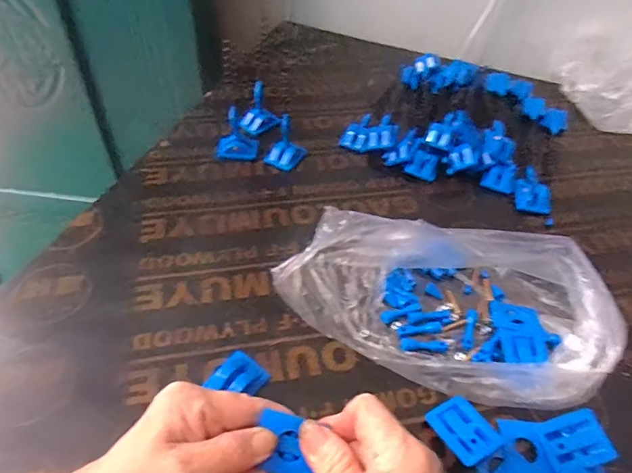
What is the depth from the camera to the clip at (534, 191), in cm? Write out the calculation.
Edges: (531, 167), (531, 214)
Actual size across the view ≈ 5.3 cm
Size in the image = 214 − 167 = 47 px
Focal length ≈ 460 px
Depth = focal length × actual size / size in the image = 460 × 5.3 / 47 = 51.9 cm
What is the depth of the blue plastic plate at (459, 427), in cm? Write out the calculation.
Edges: (440, 403), (488, 457)
Actual size across the view ≈ 5.2 cm
Size in the image = √((488 − 440)² + (457 − 403)²) = 72 px
Depth = focal length × actual size / size in the image = 460 × 5.2 / 72 = 33.2 cm
